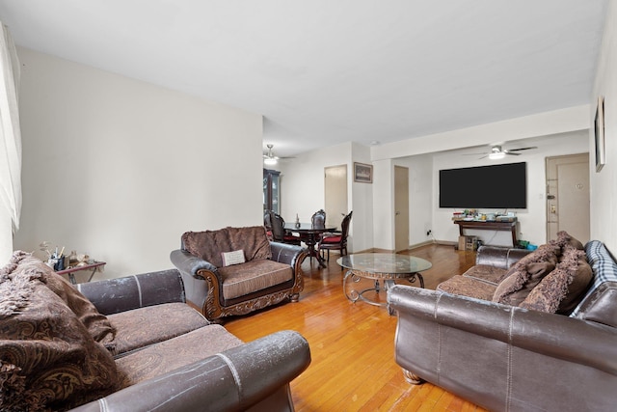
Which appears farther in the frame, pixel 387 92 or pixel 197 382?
pixel 387 92

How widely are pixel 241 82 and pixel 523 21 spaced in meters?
2.55

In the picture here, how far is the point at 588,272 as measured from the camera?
1356 millimetres

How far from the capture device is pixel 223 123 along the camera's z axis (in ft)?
12.1

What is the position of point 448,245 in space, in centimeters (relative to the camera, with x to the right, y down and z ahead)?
(357, 101, 686)

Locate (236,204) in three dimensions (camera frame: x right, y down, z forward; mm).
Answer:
(-1021, -27, 3830)

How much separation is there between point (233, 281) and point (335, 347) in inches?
43.4

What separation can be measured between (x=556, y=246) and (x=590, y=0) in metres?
1.71

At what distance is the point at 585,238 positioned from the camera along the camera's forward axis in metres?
5.21

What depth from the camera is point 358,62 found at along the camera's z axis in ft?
8.45

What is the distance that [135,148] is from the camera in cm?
296

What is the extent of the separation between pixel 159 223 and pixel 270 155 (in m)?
3.13

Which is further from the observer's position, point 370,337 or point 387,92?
point 387,92

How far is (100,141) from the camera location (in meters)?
2.76

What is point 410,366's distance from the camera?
64.9 inches

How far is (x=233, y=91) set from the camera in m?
3.24

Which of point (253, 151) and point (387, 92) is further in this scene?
point (253, 151)

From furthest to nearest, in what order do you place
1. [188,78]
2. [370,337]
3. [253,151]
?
[253,151]
[188,78]
[370,337]

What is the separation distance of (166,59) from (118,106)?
821 mm

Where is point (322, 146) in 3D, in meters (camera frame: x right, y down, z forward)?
(0.32, -1.37, 6.16)

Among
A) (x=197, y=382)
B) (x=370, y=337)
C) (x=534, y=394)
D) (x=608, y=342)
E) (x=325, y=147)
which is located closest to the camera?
(x=197, y=382)

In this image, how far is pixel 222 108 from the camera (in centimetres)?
367

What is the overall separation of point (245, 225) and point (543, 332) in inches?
133
